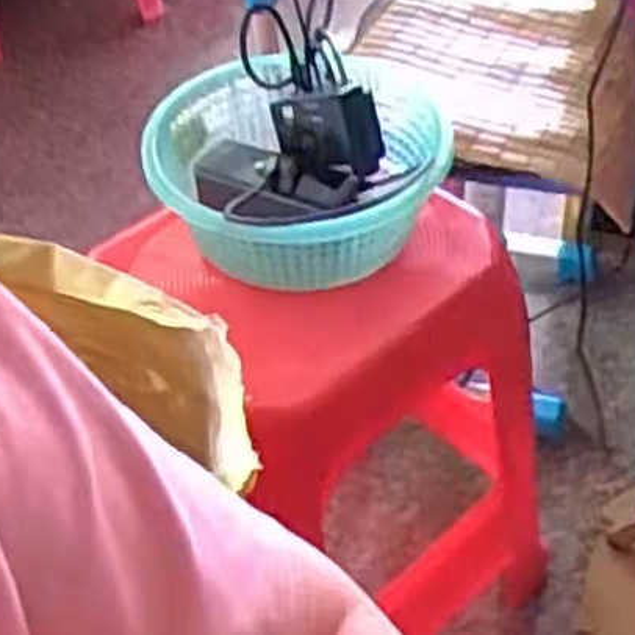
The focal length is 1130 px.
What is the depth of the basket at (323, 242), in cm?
93.1
